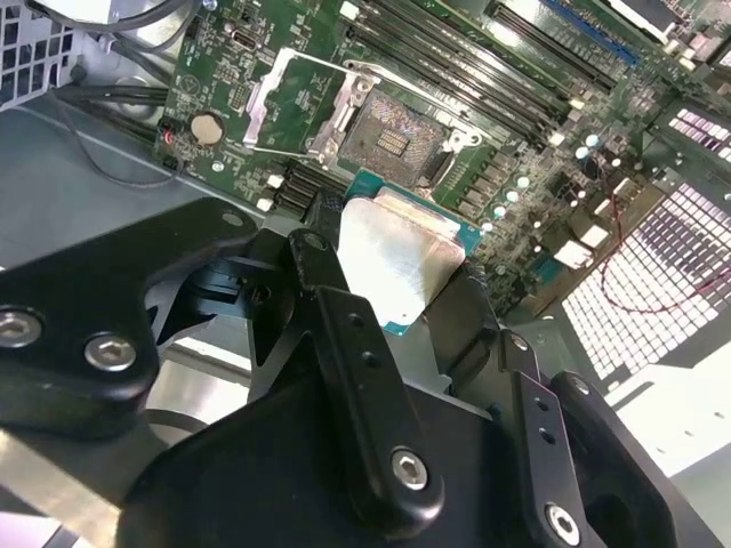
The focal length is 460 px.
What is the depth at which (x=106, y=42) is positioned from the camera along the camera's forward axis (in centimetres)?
28.3

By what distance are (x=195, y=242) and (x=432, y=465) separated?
0.060 meters

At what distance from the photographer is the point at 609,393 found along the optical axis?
264 mm

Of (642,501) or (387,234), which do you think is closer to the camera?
(642,501)

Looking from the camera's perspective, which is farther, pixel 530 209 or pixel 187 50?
pixel 530 209

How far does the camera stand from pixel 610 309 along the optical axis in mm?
289

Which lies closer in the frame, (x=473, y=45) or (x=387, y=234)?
(x=387, y=234)

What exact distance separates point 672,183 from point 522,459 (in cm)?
28.1

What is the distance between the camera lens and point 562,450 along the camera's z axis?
0.082m

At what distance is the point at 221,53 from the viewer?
10.82 inches

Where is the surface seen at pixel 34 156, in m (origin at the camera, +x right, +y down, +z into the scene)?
(-0.192, -0.067, 0.262)

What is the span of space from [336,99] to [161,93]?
0.391 ft

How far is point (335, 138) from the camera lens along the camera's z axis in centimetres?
30.0

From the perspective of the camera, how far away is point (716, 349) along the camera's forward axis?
217 mm

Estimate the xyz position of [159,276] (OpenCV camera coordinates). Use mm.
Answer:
(-35, 1, 78)

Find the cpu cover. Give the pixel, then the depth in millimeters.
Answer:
[291, 107], 293 millimeters

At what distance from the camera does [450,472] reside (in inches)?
2.90

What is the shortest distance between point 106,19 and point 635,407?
326 mm
